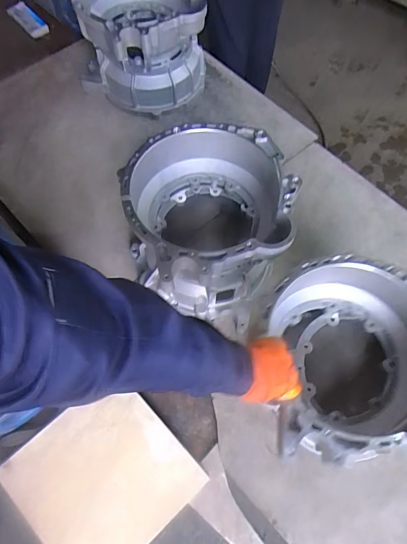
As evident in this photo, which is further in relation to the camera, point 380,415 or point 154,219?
point 154,219

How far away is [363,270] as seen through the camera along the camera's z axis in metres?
0.659

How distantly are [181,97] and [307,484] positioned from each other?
1.106 meters

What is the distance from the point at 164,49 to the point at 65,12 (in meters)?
0.562

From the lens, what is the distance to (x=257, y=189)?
2.844 ft

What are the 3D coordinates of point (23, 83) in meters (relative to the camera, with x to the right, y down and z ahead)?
(-0.605, -0.625, 1.335)

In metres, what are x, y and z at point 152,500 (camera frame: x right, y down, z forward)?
(-0.098, 0.444, 0.704)

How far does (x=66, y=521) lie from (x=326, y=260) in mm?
686

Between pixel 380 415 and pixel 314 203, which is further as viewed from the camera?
pixel 314 203

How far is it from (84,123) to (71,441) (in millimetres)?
993

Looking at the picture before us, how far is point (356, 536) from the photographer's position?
67.8 centimetres

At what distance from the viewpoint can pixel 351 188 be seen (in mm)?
1068

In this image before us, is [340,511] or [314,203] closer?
[340,511]

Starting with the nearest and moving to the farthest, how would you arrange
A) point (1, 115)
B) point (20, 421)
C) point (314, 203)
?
1. point (20, 421)
2. point (314, 203)
3. point (1, 115)

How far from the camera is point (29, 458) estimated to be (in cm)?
72.7

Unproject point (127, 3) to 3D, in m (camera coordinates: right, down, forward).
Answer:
(-0.238, -0.835, 1.262)

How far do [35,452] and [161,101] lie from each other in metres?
1.002

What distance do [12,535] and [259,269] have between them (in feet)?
2.991

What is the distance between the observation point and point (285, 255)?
0.956 m

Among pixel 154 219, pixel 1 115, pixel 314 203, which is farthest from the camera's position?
pixel 1 115

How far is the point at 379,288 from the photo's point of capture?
0.670m

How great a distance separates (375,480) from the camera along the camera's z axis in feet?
2.373

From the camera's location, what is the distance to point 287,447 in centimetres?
53.6
